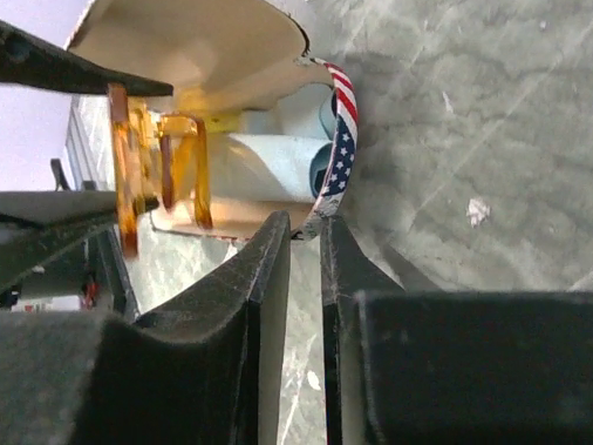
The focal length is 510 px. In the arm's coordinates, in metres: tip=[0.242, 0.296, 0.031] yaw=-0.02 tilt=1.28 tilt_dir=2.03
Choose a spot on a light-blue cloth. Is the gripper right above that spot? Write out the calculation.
Light-blue cloth: pixel (274, 163)
Going straight down, the gripper lands at: (365, 225)
Offset right in the image ≈ -0.028 m
Offset up in the image ≈ 0.021 m
Image right, in the arm's axes = (cos(yaw), sin(yaw)) = (cos(-0.02), sin(-0.02)) = (1.000, -0.020)
Image up, in the arm's axes = (-sin(yaw), cos(yaw)) = (0.020, 1.000)
Move = offset right · image right + offset up · image up = -0.028 · (1.000, -0.020) + 0.021 · (0.020, 1.000) = (-0.028, 0.022) m
Target = tip + move = (0.242, 0.296) + (-0.028, 0.022) = (0.214, 0.318) m
Length of the move = √((-0.028)² + 0.022²) = 0.036 m
Lined up (within 0.02 m)? 0.036 ≥ 0.02, so no
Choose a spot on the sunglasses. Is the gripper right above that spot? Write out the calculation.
Sunglasses: pixel (163, 169)
Going straight down, the gripper lands at: (365, 225)
Offset right in the image ≈ -0.062 m
Offset up in the image ≈ 0.021 m
Image right, in the arm's axes = (cos(yaw), sin(yaw)) = (cos(-0.02), sin(-0.02)) = (1.000, -0.020)
Image up, in the arm's axes = (-sin(yaw), cos(yaw)) = (0.020, 1.000)
Move = offset right · image right + offset up · image up = -0.062 · (1.000, -0.020) + 0.021 · (0.020, 1.000) = (-0.062, 0.022) m
Target = tip + move = (0.242, 0.296) + (-0.062, 0.022) = (0.180, 0.318) m
Length of the move = √((-0.062)² + 0.022²) = 0.066 m
Lined up (within 0.02 m)? 0.066 ≥ 0.02, so no
